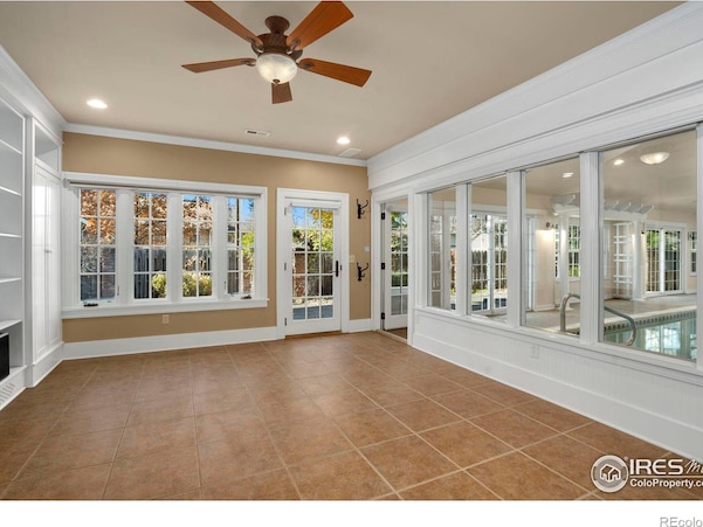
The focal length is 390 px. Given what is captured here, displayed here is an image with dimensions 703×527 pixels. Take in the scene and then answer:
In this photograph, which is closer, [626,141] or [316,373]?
[626,141]

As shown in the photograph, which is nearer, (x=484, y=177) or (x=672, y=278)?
(x=672, y=278)

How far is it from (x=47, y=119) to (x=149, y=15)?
2349 mm

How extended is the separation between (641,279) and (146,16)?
3942 millimetres

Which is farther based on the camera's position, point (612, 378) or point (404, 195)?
point (404, 195)

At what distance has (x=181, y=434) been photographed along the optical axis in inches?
107

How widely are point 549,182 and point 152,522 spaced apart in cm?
378

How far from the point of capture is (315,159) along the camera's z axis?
582 centimetres

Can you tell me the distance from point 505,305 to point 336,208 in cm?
306

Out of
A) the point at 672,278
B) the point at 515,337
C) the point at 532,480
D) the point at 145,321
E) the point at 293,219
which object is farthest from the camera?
the point at 293,219

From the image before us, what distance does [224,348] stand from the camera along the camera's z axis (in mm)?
5098

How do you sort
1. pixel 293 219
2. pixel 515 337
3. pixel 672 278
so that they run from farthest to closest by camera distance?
pixel 293 219
pixel 515 337
pixel 672 278

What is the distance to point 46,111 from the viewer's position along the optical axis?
3944 mm

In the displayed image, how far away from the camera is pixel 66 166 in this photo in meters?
4.56

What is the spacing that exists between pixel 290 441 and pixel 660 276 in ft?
9.45

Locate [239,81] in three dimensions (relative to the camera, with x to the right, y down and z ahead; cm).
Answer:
(-98, -160, 340)

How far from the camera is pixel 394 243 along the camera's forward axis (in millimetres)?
6317

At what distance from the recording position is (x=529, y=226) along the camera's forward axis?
11.9 feet

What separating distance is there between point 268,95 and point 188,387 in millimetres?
2865

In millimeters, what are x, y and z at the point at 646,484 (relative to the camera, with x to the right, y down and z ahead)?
(1597, 1198, 2055)

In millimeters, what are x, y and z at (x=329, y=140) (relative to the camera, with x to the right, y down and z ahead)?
(-290, -1619, 5106)

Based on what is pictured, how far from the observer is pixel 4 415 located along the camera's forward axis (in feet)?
10.0

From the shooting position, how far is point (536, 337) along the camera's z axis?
133 inches
